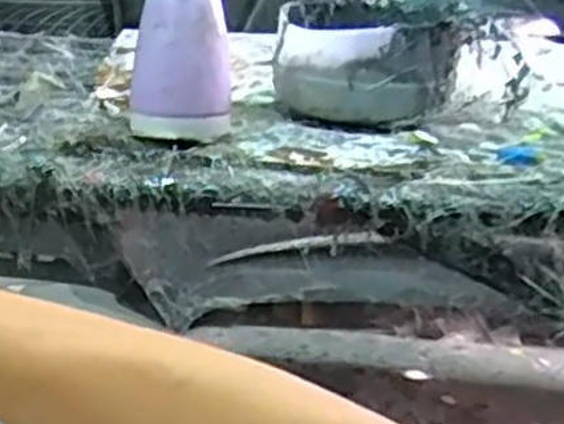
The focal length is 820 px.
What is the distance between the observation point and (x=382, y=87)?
2.523 ft

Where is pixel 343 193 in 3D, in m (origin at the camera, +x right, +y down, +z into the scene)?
(0.042, -0.014, 0.650)

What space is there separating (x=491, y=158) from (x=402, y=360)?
1.17 meters

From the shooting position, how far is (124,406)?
302mm

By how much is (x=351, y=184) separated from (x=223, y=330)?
45.75 inches

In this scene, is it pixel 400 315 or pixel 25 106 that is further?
pixel 400 315

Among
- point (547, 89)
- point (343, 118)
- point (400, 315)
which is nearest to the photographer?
point (343, 118)

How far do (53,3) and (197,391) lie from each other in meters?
1.69

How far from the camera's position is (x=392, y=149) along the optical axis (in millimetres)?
735

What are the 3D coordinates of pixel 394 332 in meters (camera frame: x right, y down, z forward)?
(0.225, 0.256, 1.865)

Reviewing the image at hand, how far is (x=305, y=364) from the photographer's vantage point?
5.416ft

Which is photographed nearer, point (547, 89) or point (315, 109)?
point (315, 109)

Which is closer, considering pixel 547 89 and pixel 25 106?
pixel 25 106

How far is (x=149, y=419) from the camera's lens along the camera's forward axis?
301 mm

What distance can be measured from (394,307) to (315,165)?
4.064 feet

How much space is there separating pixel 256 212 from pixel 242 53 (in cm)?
48.7

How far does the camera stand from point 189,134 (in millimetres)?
665

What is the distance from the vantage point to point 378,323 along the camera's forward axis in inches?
73.42

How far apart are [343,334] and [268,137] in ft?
3.76

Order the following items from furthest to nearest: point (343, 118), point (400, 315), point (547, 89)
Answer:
point (400, 315)
point (547, 89)
point (343, 118)

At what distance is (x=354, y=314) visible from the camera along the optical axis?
1.87 meters

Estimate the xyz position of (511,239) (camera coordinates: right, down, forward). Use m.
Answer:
(0.159, 0.020, 0.655)

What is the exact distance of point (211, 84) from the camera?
672 mm
